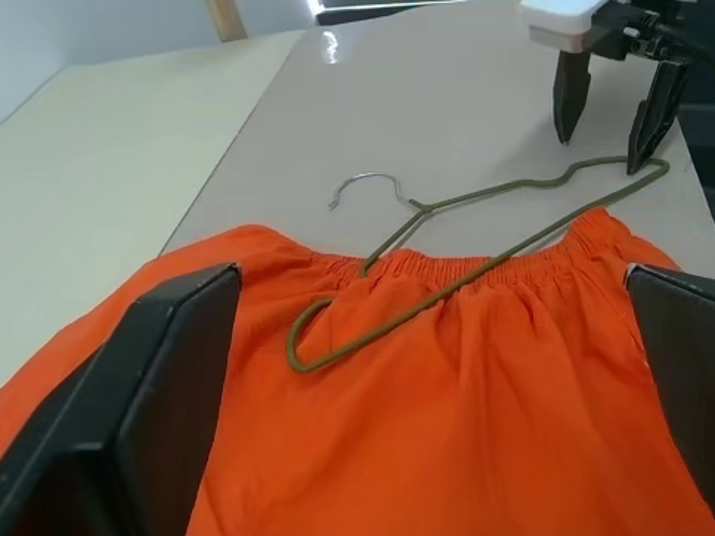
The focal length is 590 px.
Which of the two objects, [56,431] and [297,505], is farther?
[297,505]

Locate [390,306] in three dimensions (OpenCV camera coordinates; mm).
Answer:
(19, 21, 330)

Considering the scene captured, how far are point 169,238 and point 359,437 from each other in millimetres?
288

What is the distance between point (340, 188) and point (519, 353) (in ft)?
0.78

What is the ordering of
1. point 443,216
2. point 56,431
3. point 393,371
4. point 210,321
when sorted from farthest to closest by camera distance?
point 443,216 → point 393,371 → point 210,321 → point 56,431

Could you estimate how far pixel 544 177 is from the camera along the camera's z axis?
414 millimetres

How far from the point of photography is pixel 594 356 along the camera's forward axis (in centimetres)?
27.9

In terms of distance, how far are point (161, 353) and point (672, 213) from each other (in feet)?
1.19

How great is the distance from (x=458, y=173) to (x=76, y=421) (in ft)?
1.34

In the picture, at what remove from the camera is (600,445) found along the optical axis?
0.802 feet

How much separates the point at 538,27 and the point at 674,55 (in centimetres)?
8.0

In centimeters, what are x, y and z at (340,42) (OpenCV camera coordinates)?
(-2.1, -27.7, 70.9)

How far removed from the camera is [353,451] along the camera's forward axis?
0.893 feet

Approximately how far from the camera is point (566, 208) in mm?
385

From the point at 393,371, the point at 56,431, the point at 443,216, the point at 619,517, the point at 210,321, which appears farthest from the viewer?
the point at 443,216

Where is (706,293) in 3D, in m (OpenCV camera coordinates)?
(0.049, 0.003, 0.080)

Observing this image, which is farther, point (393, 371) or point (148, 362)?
point (393, 371)

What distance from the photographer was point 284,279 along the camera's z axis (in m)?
0.38

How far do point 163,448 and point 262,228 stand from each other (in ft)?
1.14

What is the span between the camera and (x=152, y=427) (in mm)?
67

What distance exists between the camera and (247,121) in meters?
0.61

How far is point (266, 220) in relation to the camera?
475mm

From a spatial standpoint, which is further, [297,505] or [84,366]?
[297,505]
